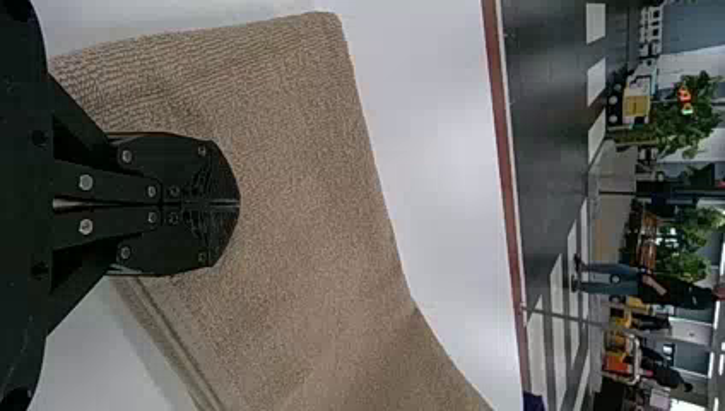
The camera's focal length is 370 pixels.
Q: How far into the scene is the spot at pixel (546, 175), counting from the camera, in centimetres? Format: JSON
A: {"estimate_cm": 411.3}
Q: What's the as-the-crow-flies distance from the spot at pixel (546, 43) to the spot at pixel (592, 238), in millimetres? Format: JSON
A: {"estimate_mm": 4011}
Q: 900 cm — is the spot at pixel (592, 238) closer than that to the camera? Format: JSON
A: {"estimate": true}
